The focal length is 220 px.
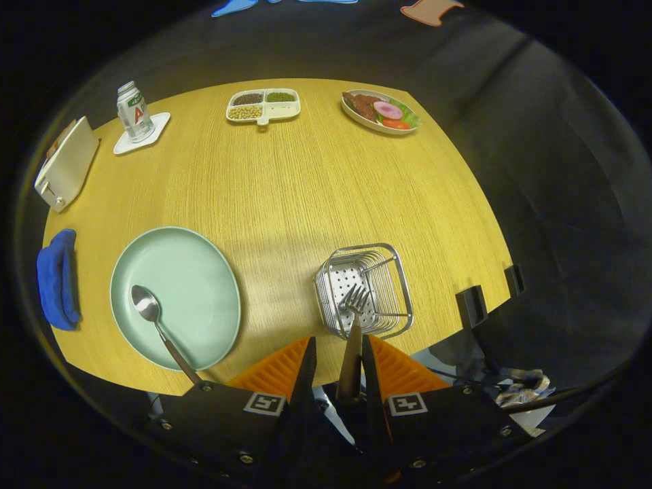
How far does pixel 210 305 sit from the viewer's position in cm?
23.6

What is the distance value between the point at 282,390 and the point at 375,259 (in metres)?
0.23

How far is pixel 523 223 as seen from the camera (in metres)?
0.45

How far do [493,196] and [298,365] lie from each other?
0.72 metres

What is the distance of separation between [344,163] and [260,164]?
0.15m

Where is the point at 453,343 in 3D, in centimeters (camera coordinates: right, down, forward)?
(70.3, 64.8, 95.4)

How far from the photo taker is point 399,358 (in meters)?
0.10

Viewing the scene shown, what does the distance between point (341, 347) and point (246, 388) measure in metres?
0.21

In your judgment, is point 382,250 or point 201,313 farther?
point 382,250

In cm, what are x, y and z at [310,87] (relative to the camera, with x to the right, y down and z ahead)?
(-5.9, -51.9, 47.0)

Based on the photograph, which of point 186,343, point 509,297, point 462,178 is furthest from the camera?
point 462,178

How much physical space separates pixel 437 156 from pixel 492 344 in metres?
0.94

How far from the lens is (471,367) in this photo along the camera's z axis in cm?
83.8

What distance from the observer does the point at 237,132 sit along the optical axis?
1.170 ft

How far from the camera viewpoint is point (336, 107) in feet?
1.48

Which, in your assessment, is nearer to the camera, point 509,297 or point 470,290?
point 470,290

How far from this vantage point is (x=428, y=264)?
1.115ft

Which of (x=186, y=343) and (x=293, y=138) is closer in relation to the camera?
(x=186, y=343)

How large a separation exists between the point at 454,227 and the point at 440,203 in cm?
6.4

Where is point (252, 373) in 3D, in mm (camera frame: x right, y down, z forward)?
(-40, 75, 89)

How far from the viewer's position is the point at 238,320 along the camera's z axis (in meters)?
0.23

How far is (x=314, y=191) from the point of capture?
0.34 meters

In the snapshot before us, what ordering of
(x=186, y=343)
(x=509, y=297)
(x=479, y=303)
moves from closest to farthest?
(x=186, y=343) < (x=479, y=303) < (x=509, y=297)
